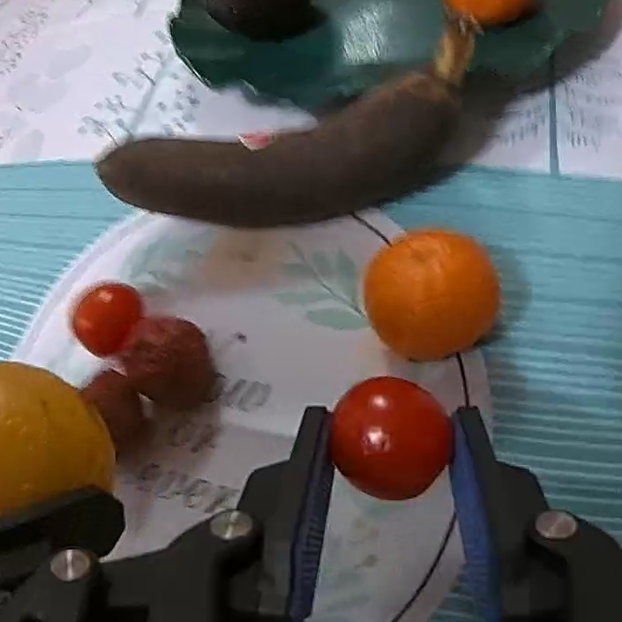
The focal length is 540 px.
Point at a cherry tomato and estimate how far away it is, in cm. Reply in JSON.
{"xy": [390, 437], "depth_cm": 10.2}
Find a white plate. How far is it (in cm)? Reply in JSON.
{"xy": [273, 297], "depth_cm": 18.9}
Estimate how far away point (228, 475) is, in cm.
16.2
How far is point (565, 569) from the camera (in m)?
0.067
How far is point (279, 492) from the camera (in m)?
0.083
